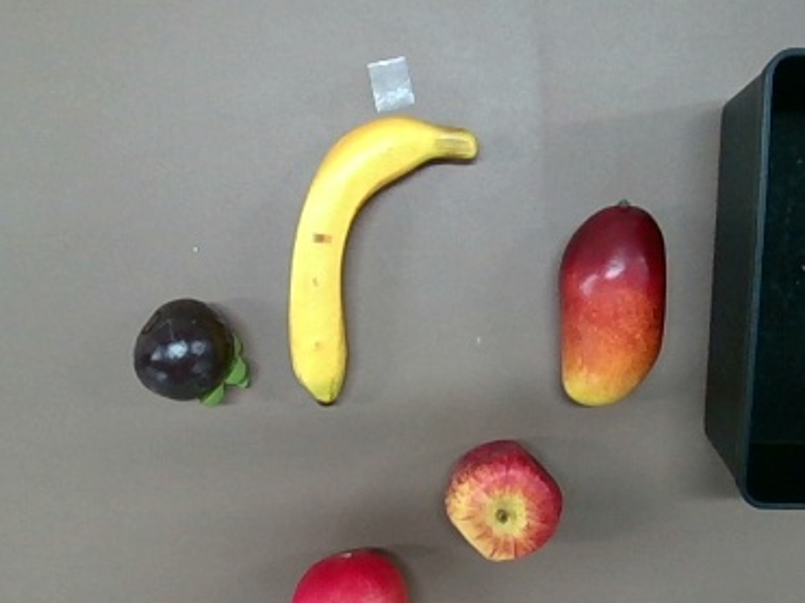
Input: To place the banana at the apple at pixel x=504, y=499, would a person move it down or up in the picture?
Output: down
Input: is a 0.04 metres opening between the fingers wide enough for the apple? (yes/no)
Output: no
